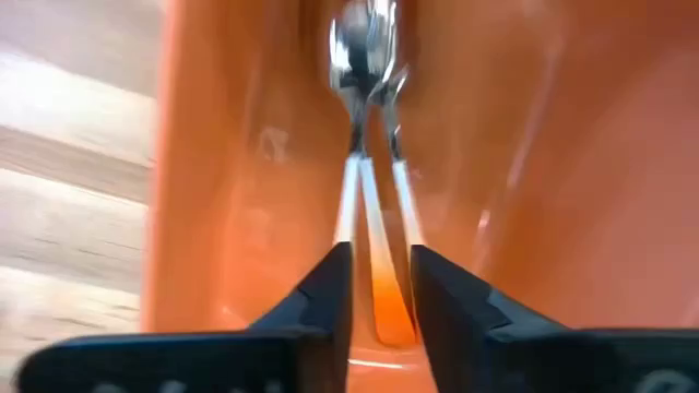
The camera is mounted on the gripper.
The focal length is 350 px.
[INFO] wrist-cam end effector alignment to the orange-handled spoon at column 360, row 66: 0.9cm left, then 5.5cm up
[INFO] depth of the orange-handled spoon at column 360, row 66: 11.7cm
